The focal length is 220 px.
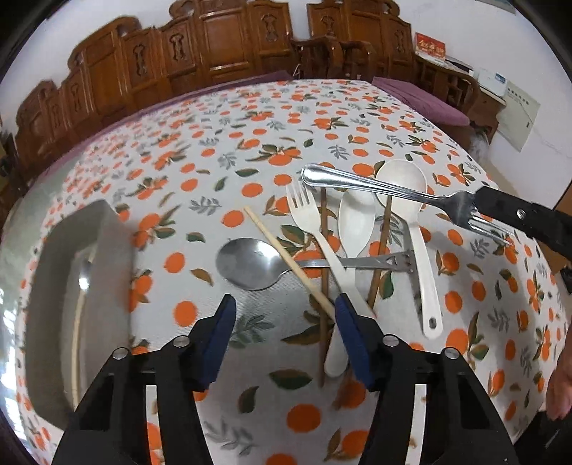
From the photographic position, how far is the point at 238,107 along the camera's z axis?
1.197ft

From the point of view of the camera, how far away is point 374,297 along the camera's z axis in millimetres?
152

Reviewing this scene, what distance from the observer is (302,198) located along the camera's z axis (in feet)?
0.691

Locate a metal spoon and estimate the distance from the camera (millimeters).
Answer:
(250, 262), 173 millimeters

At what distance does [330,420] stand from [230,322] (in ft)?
0.305

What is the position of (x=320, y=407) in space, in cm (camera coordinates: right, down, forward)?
(2.2, 10.5, 11.1)

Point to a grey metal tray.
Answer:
(72, 286)

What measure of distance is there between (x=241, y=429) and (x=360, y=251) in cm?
16.1

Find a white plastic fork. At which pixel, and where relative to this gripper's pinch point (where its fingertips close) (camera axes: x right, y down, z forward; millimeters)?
[315, 228], offset (26, -47, 59)

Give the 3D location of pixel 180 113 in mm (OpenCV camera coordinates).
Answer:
(-235, -288, 386)

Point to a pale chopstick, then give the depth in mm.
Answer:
(286,259), 174 mm

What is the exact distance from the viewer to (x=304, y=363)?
5.08 inches

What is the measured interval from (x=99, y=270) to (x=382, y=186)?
0.224 meters

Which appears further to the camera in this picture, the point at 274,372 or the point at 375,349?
the point at 274,372

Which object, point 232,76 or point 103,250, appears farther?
point 232,76

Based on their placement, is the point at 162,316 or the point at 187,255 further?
the point at 187,255

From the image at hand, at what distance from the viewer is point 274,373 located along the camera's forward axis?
12.6 centimetres

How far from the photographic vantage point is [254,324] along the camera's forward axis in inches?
5.71

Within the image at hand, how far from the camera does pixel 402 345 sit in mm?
71

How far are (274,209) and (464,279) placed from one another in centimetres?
19.5

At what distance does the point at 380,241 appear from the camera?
17.8 centimetres

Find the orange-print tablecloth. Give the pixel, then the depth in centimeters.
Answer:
(250, 150), 26.6 centimeters

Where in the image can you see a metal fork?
(393, 187)
